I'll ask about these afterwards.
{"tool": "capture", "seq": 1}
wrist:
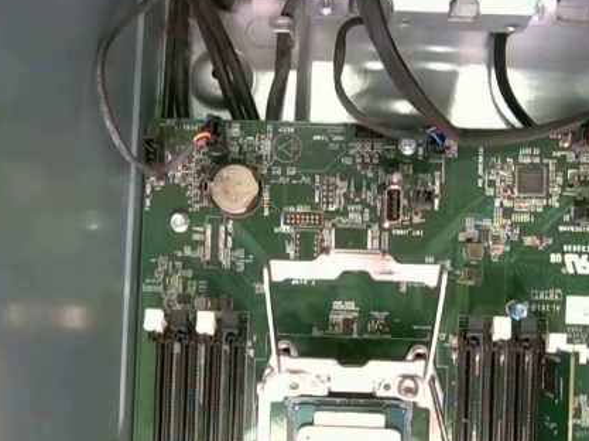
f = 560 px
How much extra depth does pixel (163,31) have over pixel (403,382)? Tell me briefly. 4.7 centimeters more distance.
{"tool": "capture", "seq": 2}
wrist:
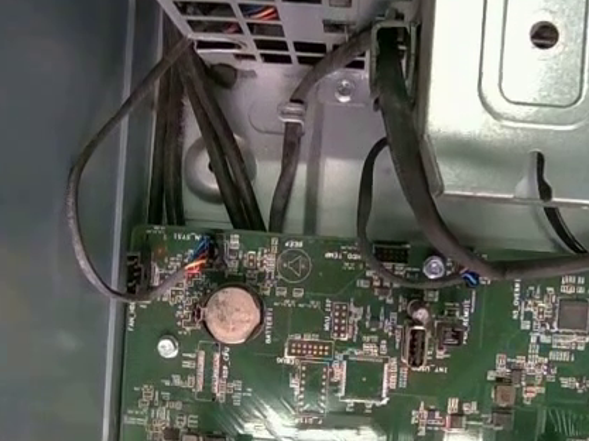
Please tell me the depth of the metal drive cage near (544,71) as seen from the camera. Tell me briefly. Roughly 11.7 centimeters from the viewpoint.
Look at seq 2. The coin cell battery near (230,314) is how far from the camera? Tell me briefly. Looks like 19.9 centimeters.
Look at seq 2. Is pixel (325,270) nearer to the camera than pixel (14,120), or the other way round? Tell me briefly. Pixel (14,120) is nearer the lens.
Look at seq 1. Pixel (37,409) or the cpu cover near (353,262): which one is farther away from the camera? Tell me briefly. The cpu cover near (353,262) is deeper.
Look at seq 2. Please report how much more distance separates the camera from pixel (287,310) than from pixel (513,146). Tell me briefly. Something like 8.5 centimeters.
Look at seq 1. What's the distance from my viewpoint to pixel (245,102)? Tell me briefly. 25.4 centimeters, roughly.
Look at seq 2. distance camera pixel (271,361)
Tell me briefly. Estimated at 20.2 centimeters.
